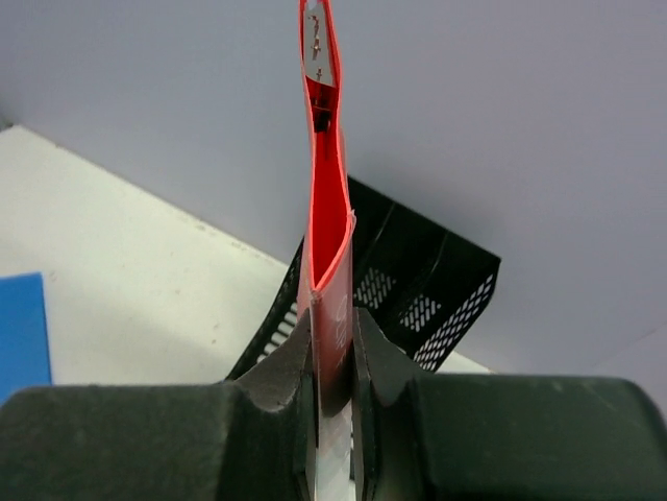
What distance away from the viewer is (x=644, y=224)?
0.51 meters

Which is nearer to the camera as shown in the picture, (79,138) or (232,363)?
(232,363)

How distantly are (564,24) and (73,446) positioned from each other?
52.0 cm

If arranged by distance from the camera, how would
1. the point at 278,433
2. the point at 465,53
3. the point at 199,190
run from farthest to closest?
the point at 199,190
the point at 465,53
the point at 278,433

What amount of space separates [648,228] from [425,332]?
340 millimetres

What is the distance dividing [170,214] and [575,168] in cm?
66.8

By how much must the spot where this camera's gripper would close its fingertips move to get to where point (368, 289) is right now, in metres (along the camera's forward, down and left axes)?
(0.541, 0.038, -0.052)

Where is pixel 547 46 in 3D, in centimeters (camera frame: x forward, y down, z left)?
(43.0, -21.9, -22.2)

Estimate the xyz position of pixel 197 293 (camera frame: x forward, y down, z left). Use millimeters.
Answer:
(685, 68, 236)

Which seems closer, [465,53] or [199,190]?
[465,53]

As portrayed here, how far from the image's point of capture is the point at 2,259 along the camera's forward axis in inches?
24.15

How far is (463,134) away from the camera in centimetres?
51.8

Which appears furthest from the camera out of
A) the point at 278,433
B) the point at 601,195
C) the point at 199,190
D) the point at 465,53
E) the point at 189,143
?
the point at 199,190

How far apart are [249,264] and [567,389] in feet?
2.45

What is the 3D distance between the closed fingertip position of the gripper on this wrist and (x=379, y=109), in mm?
442

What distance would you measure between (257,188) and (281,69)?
0.687ft

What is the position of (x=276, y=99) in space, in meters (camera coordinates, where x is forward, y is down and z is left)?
(0.574, -0.216, 0.087)

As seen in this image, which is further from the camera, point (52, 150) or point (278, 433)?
point (52, 150)

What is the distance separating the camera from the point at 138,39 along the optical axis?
587mm

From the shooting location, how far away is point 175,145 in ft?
2.27

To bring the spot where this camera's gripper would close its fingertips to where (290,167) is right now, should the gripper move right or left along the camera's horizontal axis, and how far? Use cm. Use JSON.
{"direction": "left", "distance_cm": 7.3}

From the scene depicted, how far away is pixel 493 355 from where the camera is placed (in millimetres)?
751

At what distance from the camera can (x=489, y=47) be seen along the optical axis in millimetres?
448

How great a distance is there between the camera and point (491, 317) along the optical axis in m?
0.70

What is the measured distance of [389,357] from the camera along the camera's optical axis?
0.312ft

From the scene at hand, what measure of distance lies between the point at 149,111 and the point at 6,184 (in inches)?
11.39

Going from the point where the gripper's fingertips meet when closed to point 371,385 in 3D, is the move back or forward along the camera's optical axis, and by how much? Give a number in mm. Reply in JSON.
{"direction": "back", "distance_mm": 71}
